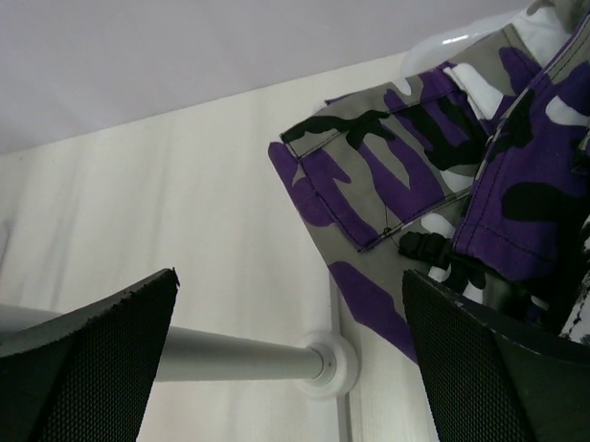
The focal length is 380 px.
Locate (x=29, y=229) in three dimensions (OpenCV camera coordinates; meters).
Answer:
(-0.412, 0.013, 0.576)

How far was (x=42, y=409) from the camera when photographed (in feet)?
0.23

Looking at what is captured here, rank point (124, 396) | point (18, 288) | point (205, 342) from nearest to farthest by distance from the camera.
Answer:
point (124, 396), point (205, 342), point (18, 288)

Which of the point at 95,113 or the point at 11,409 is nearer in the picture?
the point at 11,409

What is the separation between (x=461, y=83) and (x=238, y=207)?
10.83 inches

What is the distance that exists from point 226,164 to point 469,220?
0.35 metres

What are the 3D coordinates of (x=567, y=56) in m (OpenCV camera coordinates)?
(0.176, -0.106, 0.241)

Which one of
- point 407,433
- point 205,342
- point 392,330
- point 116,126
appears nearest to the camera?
point 205,342

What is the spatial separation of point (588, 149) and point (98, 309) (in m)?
0.25

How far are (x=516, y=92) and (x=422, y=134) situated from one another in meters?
0.08

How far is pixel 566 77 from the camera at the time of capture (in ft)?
0.79

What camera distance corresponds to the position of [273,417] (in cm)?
35.1

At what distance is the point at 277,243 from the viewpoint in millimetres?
419

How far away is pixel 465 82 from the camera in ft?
0.93

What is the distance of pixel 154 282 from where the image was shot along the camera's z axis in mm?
127

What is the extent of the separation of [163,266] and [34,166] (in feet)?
1.17

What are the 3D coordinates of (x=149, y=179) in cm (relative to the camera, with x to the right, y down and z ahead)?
(-20.3, -5.8, 52.6)

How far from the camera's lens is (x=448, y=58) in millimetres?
306

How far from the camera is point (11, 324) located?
10.0cm

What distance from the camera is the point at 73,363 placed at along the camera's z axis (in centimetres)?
8.0

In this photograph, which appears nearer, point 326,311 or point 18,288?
point 326,311

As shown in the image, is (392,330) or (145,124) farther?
(145,124)

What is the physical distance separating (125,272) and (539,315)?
0.45 metres
